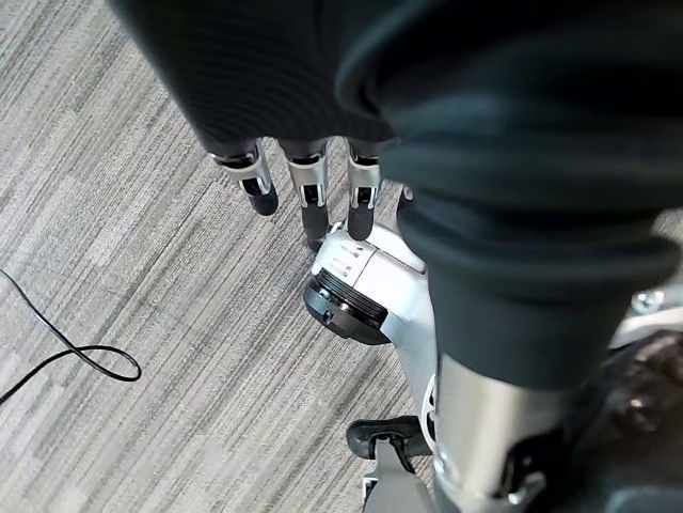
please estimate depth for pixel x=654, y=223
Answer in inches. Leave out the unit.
2.6
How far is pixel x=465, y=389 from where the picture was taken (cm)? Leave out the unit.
9.1
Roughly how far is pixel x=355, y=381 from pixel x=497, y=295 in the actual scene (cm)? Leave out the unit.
54.9
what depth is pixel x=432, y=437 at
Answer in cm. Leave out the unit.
18.6
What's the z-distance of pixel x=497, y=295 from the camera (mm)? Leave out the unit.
73
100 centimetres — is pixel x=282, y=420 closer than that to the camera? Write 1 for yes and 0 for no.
1
